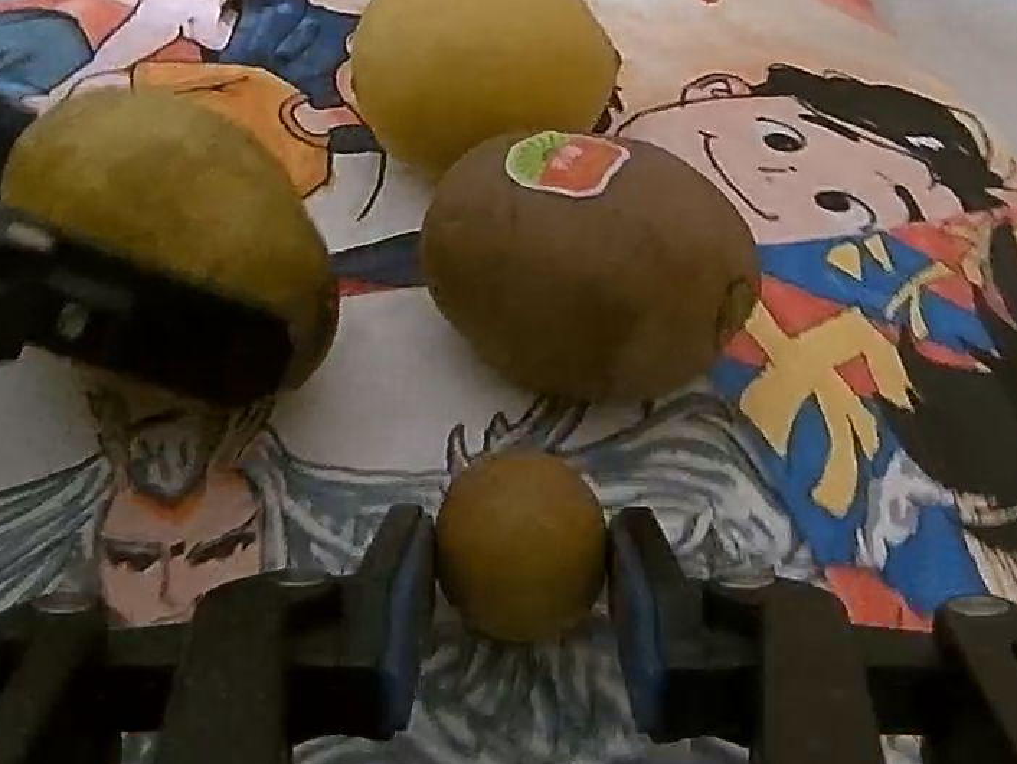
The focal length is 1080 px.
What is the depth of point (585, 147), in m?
0.193
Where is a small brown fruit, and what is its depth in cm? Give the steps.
Pixel: (522, 547)
Opposite edges: (520, 450), (520, 643)
Span in pixels = 643 - 450 = 193 px
Actual span ≈ 2.6 cm
Distance from the camera = focal length · actual span / span in pixels = 1080 · 2.6 / 193 = 14.5 cm
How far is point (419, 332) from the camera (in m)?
0.219
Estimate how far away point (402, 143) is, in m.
0.242
